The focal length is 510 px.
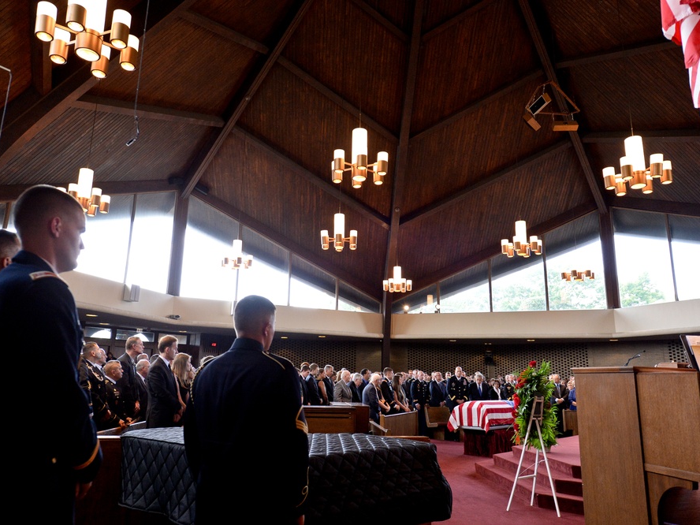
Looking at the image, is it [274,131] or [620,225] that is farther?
[620,225]

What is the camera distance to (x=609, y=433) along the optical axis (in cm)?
296

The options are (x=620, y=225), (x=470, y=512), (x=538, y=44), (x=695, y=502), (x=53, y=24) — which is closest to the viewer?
(x=695, y=502)

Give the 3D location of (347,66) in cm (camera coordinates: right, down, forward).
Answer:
(-6, -373, 962)

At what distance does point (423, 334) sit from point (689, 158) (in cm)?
727

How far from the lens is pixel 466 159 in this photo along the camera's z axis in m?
11.5

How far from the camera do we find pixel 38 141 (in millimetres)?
7800

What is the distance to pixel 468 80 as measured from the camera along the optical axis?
992 centimetres

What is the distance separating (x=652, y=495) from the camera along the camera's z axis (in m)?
2.69

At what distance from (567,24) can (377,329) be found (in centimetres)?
855

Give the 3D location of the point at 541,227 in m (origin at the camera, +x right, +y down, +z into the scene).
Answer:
(5.14, -0.94, 13.70)

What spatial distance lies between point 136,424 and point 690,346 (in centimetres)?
384

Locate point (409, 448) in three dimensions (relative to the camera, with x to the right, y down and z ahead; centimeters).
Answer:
(28, 87, 239)

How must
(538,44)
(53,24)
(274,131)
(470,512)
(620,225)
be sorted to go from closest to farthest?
(53,24), (470,512), (538,44), (274,131), (620,225)

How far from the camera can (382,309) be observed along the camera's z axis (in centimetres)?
1434

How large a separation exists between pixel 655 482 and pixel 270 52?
8617 millimetres

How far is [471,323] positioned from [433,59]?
712cm

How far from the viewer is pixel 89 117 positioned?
8.04 metres

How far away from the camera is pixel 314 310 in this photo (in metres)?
13.4

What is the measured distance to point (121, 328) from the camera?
12246 mm

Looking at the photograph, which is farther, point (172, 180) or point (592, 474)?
point (172, 180)

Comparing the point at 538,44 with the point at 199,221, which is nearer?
the point at 538,44

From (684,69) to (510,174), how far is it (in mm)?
4012
